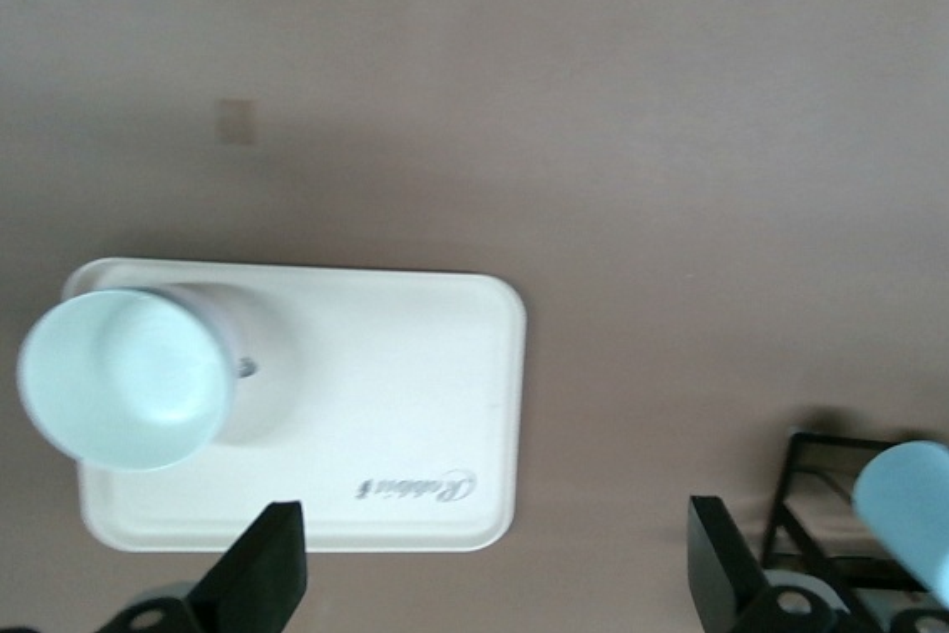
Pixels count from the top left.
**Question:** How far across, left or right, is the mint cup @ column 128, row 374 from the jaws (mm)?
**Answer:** Left 271 millimeters.

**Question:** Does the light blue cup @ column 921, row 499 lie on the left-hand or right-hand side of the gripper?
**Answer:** Right.

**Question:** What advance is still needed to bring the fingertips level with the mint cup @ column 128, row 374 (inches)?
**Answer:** 10.7 inches.

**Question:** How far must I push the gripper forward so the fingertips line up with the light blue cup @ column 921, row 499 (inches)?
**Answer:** 8.4 inches.

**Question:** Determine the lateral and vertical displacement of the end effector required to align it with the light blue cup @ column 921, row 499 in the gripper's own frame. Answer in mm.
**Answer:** Right 238 millimeters / down 98 millimeters.

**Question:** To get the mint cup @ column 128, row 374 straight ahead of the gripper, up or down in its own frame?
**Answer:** Down.

